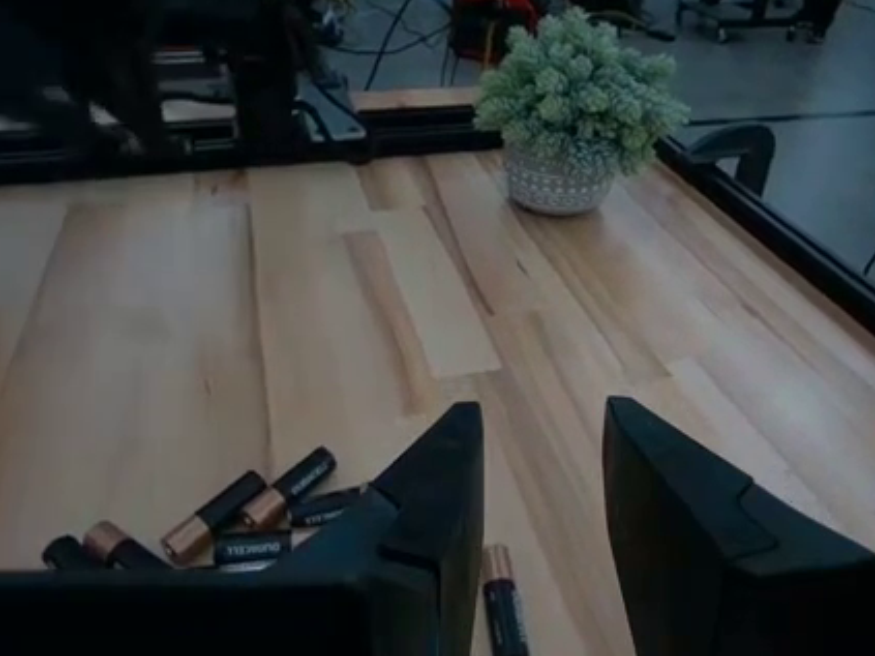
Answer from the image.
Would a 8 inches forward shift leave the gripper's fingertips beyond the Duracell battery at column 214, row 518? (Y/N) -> Y.
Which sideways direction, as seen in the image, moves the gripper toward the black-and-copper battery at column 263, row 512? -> Left.
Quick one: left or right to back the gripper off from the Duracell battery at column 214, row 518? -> Right.
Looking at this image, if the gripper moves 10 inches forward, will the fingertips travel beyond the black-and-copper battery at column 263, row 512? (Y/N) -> Y.
